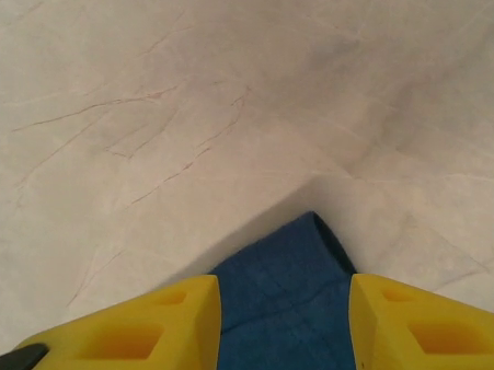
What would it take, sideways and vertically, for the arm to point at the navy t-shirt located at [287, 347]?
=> Go 0.1 inches to the right and 1.8 inches down.
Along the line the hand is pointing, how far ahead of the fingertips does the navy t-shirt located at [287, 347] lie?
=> Roughly 0.9 inches.
